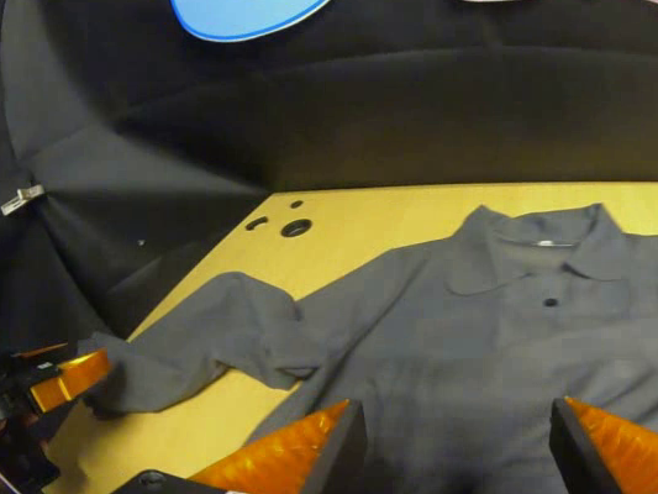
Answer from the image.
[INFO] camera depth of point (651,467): 6.4 cm
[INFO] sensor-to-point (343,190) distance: 70.9 cm
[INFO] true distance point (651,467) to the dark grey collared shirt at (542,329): 28.3 cm
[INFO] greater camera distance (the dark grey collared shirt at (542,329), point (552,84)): point (552,84)
